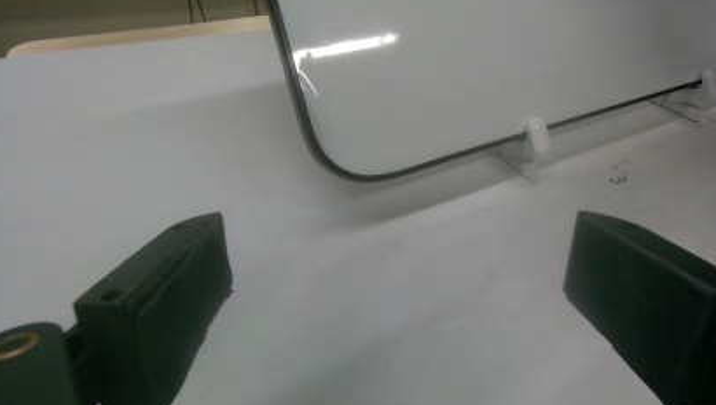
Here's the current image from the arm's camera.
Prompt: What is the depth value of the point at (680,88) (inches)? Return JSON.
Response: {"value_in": 10.5}

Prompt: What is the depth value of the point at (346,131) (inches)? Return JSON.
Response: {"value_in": 7.0}

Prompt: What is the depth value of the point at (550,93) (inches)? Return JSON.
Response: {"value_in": 8.7}

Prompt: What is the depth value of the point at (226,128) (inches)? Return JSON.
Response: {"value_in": 10.3}

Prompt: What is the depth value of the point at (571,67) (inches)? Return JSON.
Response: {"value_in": 8.9}

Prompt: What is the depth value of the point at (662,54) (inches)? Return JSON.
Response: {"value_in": 10.1}

